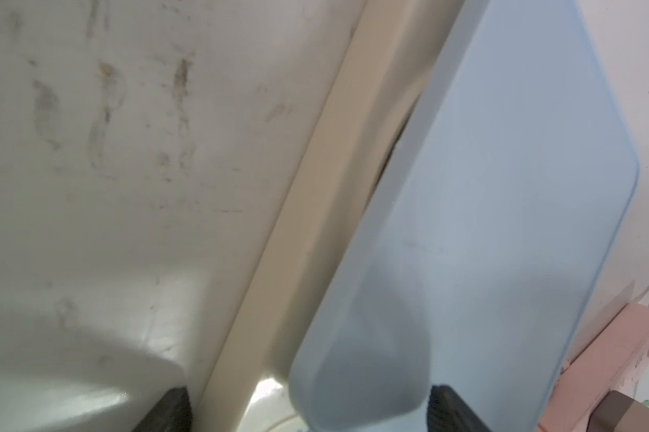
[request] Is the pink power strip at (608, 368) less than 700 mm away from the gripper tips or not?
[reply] Yep
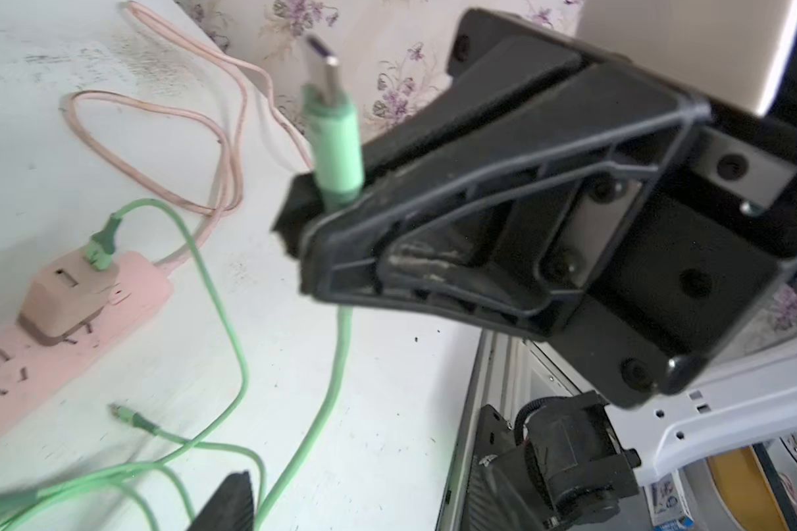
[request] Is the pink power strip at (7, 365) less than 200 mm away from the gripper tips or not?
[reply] Nope
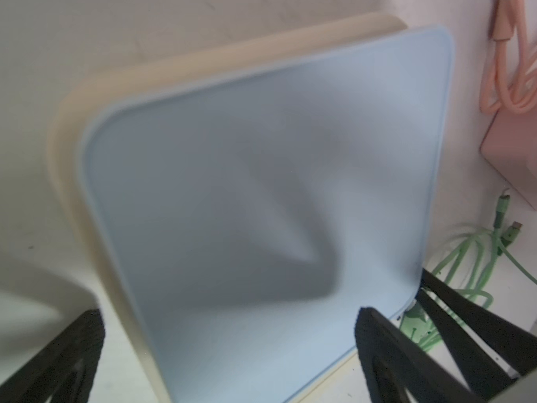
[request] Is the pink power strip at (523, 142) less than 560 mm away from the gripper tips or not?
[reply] Yep
